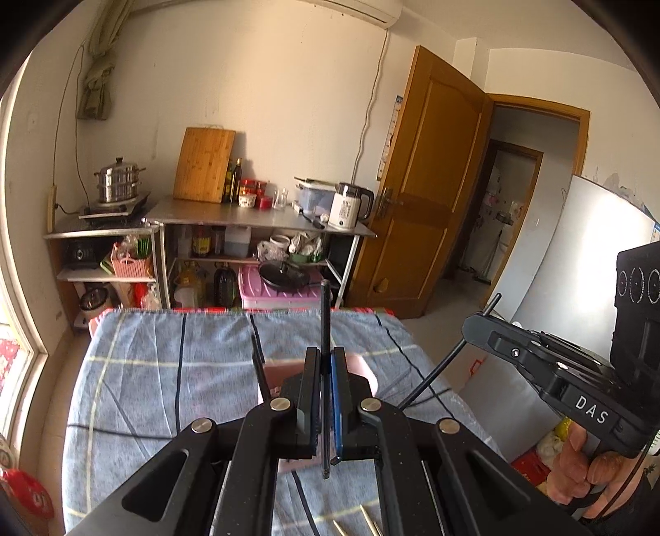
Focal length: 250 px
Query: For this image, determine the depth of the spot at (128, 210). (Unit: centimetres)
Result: ~85.3 cm
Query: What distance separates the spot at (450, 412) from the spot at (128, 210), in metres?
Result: ~1.372 m
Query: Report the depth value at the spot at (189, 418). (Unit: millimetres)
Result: ~315 mm
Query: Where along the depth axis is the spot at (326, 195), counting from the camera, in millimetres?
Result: ~1362 mm
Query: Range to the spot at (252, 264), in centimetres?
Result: ~150.1 cm
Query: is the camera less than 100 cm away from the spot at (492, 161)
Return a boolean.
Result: false
